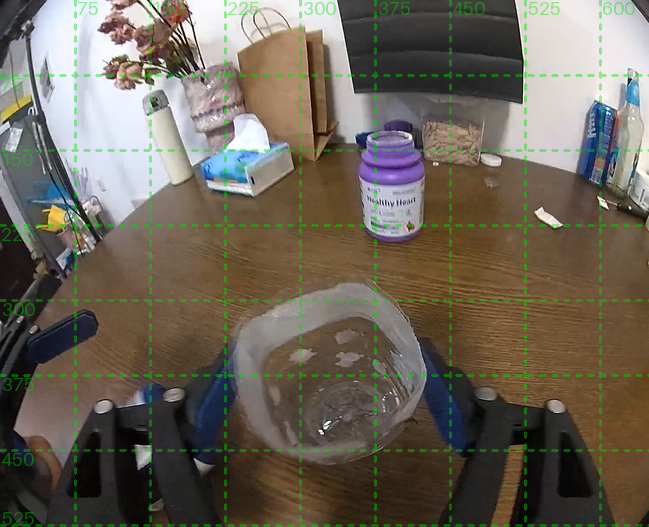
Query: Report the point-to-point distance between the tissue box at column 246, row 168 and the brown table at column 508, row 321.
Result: The distance is about 37 cm.
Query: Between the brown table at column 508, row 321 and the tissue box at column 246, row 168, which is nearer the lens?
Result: Pretty sure it's the brown table.
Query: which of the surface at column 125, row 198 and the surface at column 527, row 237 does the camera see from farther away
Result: The surface at column 125, row 198 lies farther out.
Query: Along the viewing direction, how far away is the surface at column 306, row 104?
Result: It's about 41 cm away.
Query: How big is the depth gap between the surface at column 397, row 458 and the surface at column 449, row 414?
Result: 5 cm.
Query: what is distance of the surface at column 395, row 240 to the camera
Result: I'd say 26 cm.
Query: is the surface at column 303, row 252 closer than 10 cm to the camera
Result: nope
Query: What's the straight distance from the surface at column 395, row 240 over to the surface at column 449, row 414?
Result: I'd say 20 cm.
